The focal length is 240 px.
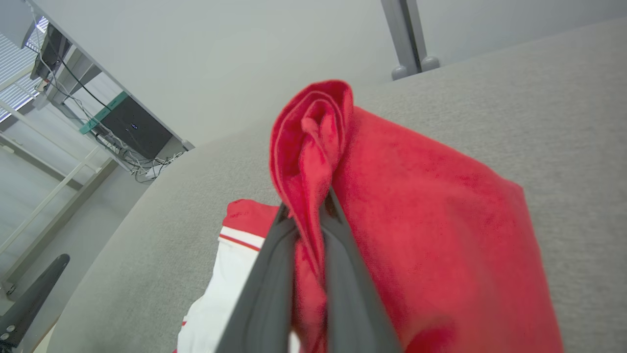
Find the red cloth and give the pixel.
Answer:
(416, 221)

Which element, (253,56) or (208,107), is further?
(208,107)

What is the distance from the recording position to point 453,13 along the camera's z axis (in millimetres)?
484

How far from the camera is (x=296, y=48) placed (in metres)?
0.629

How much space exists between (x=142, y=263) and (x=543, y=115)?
496 mm

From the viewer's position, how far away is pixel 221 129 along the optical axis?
95.7 cm

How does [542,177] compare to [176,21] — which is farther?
[176,21]

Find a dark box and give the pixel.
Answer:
(129, 124)

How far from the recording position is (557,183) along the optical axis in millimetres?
152

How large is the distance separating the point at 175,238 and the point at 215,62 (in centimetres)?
58.3

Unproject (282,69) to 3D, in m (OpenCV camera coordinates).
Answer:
(-0.088, -0.298, 0.687)

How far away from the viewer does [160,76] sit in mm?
811

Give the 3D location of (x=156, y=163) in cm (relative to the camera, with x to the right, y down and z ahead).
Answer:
(-127.6, -8.3, 193.8)

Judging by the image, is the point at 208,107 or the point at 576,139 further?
the point at 208,107

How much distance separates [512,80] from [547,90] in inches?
1.44

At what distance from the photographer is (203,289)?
0.246m

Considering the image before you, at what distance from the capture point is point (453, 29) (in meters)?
0.506

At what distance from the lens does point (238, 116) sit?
0.879m

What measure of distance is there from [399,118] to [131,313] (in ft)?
1.313
